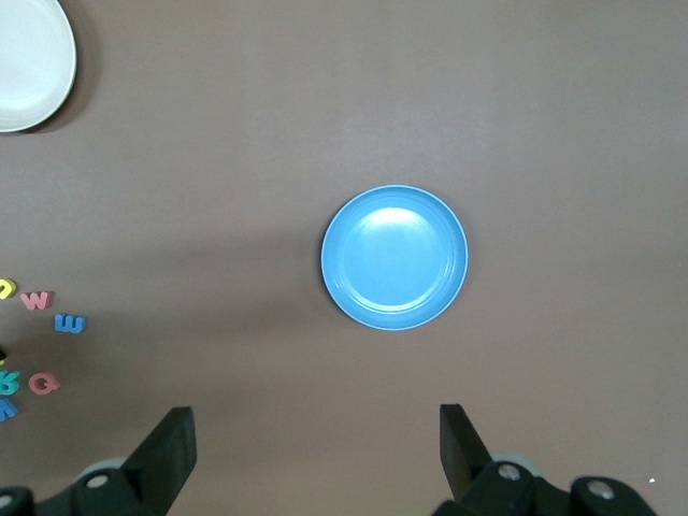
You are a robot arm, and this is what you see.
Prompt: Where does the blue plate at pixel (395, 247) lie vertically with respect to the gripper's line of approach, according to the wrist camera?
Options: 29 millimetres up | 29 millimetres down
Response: 29 millimetres up

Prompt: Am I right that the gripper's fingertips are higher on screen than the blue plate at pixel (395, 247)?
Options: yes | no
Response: no

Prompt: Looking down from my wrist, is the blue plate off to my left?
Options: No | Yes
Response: No

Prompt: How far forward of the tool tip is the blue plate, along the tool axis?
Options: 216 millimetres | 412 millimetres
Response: 412 millimetres

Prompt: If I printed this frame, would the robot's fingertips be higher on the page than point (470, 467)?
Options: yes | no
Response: yes

